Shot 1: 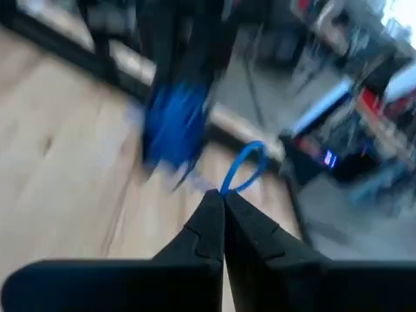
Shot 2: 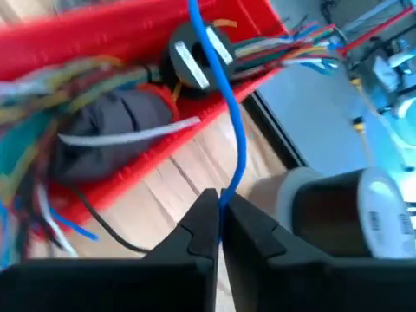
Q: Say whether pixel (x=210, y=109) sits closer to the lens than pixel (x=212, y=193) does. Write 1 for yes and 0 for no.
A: 0
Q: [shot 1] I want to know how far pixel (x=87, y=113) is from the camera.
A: Maybe 0.47 metres.
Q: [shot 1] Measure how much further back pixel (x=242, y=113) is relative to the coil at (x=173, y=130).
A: Roughly 2.70 metres farther from the camera.
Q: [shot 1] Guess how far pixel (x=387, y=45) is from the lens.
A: It's roughly 3.52 metres from the lens.
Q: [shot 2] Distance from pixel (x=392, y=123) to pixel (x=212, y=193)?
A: Roughly 3.25 metres.
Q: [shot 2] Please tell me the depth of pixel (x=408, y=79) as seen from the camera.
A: It's roughly 2.78 metres from the lens.
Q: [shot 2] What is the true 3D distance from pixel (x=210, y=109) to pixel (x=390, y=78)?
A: About 3.11 metres.
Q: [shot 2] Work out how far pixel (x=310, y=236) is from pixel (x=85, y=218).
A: Roughly 0.22 metres in a straight line.
